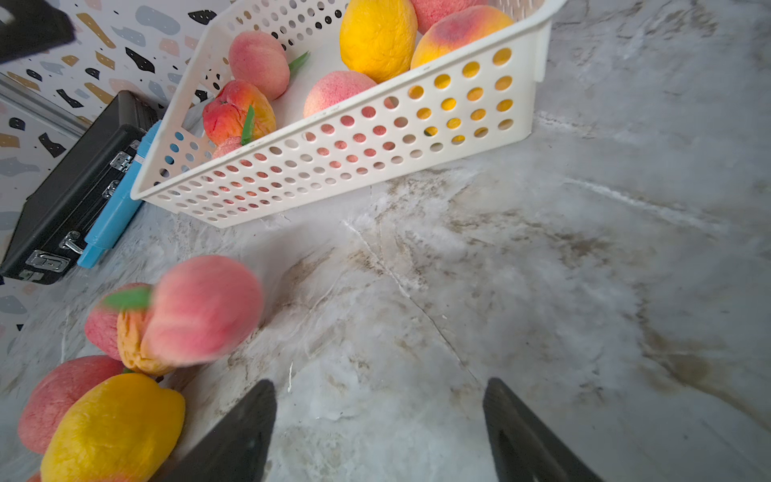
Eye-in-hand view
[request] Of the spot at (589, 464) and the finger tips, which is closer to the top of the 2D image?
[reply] The finger tips.
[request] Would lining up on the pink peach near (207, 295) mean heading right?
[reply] No.
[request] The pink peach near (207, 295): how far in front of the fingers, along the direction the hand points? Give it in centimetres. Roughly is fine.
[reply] Around 8 cm.
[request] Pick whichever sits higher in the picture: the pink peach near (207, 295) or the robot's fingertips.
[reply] The pink peach near (207, 295).
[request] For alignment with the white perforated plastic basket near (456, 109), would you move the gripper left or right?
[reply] Right.
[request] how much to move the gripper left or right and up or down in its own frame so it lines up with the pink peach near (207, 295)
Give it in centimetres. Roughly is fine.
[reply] Left 11 cm, then down 2 cm.
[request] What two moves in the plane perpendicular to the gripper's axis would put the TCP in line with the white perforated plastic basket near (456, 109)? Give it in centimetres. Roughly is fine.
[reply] Right 4 cm, then up 8 cm.
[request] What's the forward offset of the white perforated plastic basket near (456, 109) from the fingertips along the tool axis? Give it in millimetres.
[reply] Around 110 mm.
